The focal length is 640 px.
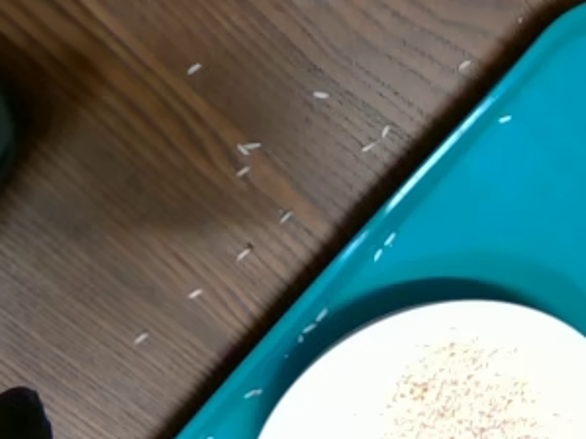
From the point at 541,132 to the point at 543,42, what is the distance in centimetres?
4.0

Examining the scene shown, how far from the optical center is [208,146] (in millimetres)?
260

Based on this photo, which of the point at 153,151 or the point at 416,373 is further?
the point at 416,373

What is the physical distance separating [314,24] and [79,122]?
0.099 meters

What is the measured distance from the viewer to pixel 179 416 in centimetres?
29.0

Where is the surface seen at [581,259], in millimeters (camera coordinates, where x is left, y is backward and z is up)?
(-136, -288, -19)

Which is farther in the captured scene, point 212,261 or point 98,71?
point 212,261

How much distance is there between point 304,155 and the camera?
0.265 metres

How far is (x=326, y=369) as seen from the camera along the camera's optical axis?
26.5 centimetres

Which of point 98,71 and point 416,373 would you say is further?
point 416,373

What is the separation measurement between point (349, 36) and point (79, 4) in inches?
4.05

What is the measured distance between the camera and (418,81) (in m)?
0.261

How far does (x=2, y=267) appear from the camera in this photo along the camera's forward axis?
26.5cm

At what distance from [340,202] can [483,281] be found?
77 mm

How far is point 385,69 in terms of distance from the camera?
0.848 feet

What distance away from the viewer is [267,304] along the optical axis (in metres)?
0.280

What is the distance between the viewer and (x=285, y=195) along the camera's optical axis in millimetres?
268

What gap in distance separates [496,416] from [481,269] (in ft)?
0.232

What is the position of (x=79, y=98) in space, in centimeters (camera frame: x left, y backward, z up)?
(8.1, -25.1, 4.6)

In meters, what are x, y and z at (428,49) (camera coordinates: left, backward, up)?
(-0.056, -0.258, 0.070)

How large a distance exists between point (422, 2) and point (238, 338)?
16.2 cm
